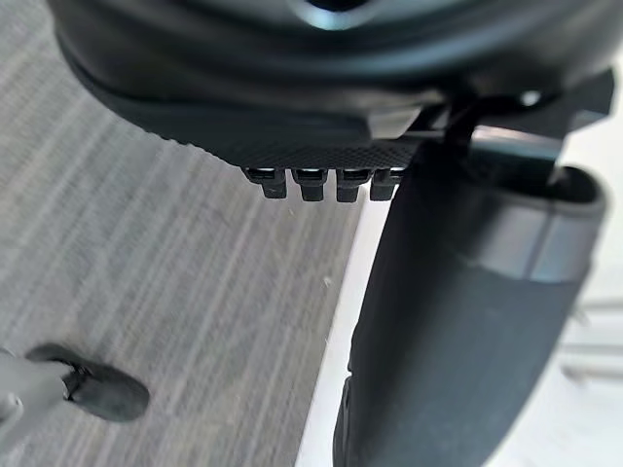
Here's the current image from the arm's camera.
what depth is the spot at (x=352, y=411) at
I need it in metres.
0.065 m from the camera.

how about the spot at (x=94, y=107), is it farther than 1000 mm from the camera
no

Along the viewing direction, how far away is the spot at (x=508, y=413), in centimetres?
5.5 cm, roughly.

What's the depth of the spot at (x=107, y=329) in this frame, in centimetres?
48.9 cm or so.

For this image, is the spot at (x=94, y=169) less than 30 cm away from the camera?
no

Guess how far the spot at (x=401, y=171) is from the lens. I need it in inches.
The depth is 3.6 in.

